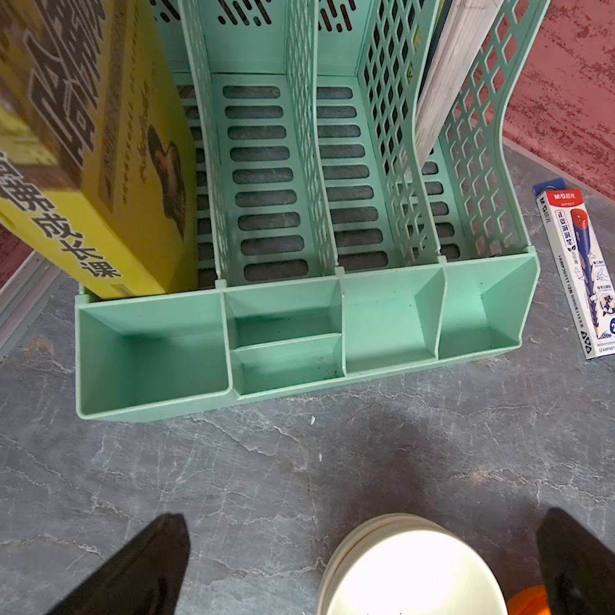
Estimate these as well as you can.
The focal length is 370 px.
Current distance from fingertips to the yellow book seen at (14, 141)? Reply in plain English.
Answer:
The yellow book seen at (14, 141) lies roughly 151 millimeters from the fingertips.
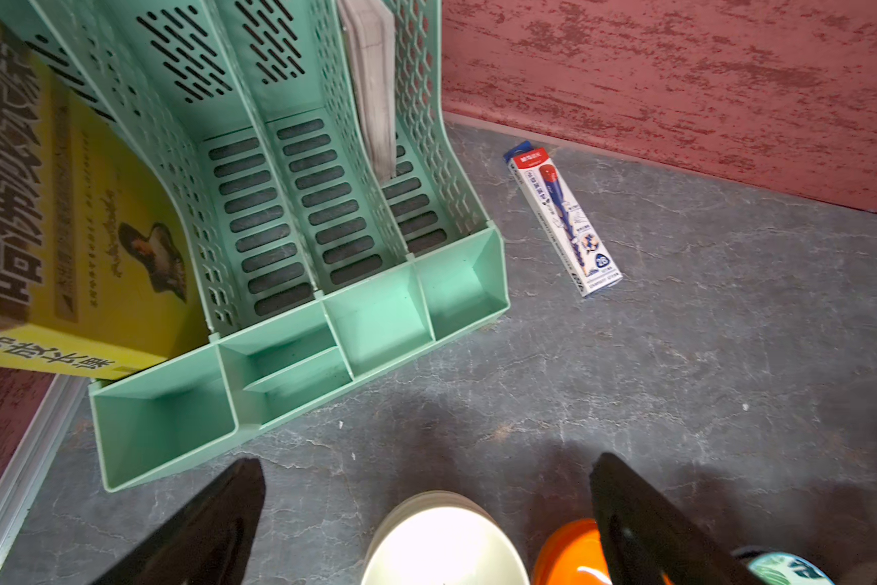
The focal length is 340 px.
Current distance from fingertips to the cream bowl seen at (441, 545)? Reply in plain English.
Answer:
The cream bowl seen at (441, 545) lies roughly 215 millimeters from the fingertips.
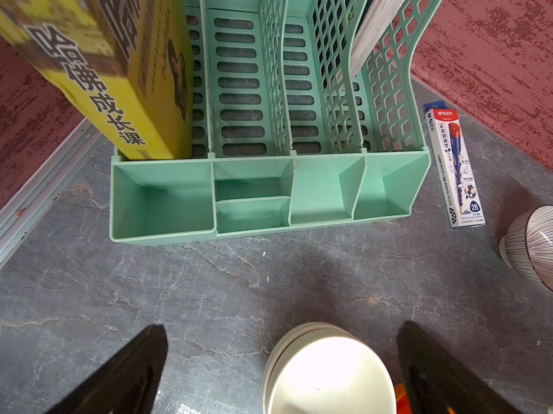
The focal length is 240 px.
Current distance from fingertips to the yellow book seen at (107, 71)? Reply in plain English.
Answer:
The yellow book seen at (107, 71) lies roughly 140 millimeters from the fingertips.
